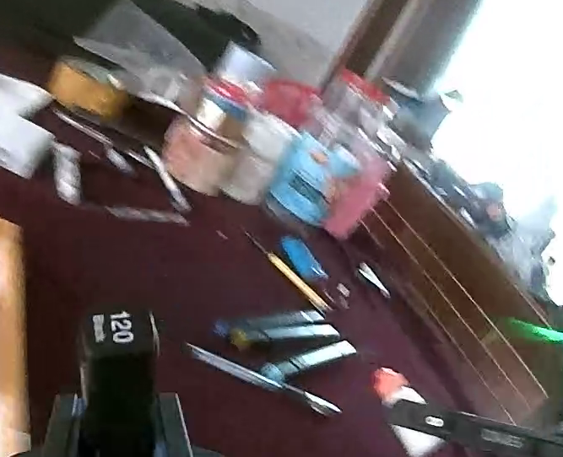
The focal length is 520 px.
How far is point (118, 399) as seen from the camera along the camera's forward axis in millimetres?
87

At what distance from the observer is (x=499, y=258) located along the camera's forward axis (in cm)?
124.0

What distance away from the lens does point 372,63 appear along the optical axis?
1.92m

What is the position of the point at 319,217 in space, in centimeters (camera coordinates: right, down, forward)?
(5.4, -1.5, 73.3)

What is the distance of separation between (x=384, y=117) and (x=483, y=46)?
1.32 metres

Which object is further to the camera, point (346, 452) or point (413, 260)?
point (413, 260)

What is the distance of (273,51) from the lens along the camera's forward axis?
80.92 inches

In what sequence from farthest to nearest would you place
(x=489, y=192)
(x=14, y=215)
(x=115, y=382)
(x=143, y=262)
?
(x=489, y=192)
(x=143, y=262)
(x=14, y=215)
(x=115, y=382)

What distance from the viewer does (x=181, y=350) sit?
37.7 centimetres

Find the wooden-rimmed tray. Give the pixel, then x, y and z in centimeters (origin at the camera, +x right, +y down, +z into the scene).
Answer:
(6, 330), at (-14.2, 5.3, 24.1)

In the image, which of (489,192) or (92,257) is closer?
(92,257)

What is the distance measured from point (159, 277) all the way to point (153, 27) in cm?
127.4

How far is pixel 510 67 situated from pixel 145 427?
74.21 inches

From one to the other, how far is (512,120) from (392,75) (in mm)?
452

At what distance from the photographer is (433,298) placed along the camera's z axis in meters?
1.34

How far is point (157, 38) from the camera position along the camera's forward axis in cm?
147.6

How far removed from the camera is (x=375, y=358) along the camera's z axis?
571mm

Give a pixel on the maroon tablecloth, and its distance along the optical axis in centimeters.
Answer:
(158, 263), 45.4 centimeters

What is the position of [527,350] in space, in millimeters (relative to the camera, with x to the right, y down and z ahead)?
(594, 256, 1104)
